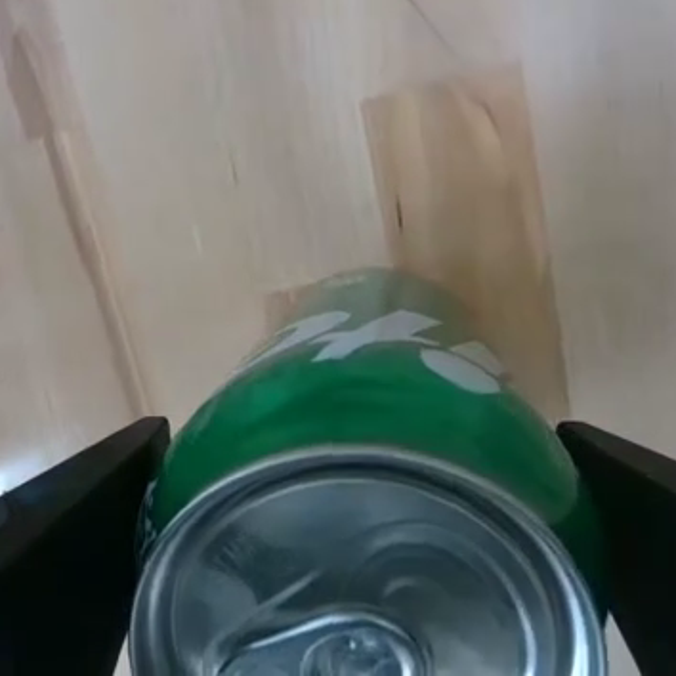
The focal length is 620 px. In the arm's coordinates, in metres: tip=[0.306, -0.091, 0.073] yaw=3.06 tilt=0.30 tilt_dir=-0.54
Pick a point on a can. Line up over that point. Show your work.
Can: pixel (371, 529)
Going straight down, the gripper lands at: (364, 445)
Error right in the picture ≈ 0.007 m
Error up in the picture ≈ 0.007 m (measured in the arm's xy plane; from this camera angle, the point appears below the landing spot)
Picture right, in the arm's axes = (cos(yaw), sin(yaw)) = (cos(3.06), sin(3.06)) = (-0.997, 0.082)
Picture up, in the arm's axes = (-sin(yaw), cos(yaw)) = (-0.082, -0.997)
Move = error right × picture right + error up × picture up = 0.007 × (-0.997, 0.082) + 0.007 × (-0.082, -0.997) = (-0.008, -0.006) m
Goal = tip + move = (0.306, -0.091) + (-0.008, -0.006) = (0.298, -0.097) m
Length of the move = √((-0.008)² + (-0.006)²) = 0.010 m
Lined up before moving (within 0.02 m)? 0.010 < 0.02, so yes
